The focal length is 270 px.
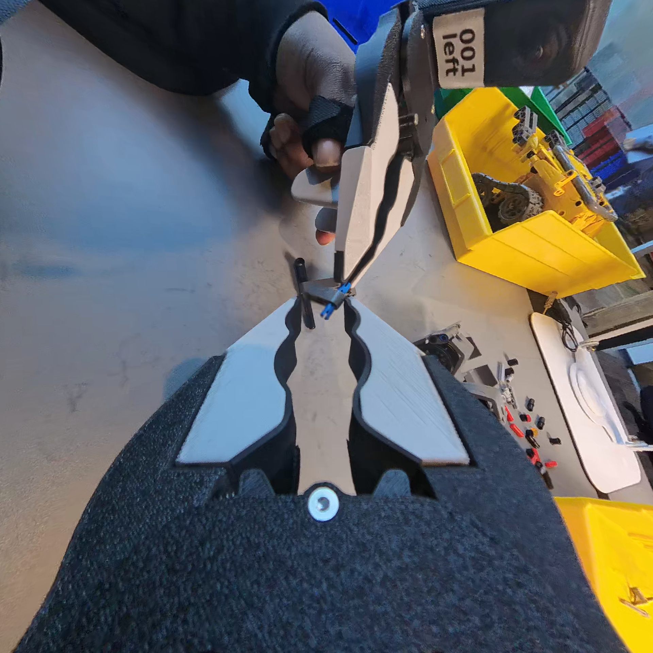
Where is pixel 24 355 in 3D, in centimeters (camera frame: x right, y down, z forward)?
(-12.9, 1.3, 11.7)

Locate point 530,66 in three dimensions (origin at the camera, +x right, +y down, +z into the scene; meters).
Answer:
(0.111, -0.141, 0.149)

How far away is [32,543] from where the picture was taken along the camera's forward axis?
100 mm

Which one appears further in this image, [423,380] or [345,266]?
[345,266]

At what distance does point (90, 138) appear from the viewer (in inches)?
6.54

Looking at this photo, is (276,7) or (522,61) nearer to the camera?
(522,61)

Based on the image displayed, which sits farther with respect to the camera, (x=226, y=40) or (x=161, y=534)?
(x=226, y=40)

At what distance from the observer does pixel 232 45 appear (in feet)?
0.652

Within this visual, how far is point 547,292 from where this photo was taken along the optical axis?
1.433 feet

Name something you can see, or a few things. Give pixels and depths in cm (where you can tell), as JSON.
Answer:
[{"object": "black axle", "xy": [304, 296]}, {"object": "yellow tracked vehicle", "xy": [551, 176], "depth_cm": 31.3}, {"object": "white board", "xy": [599, 457], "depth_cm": 33.2}, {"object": "small blue pin", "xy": [329, 310], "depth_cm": 14.4}]

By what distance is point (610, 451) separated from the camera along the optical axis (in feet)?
1.158

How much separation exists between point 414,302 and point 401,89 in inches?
6.52

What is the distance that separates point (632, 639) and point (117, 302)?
48.5cm

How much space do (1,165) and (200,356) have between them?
0.446 ft

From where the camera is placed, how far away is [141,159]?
178 millimetres

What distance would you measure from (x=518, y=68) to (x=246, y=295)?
20.4 centimetres

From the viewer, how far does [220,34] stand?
7.69 inches

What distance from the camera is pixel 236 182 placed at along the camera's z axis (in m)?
0.212
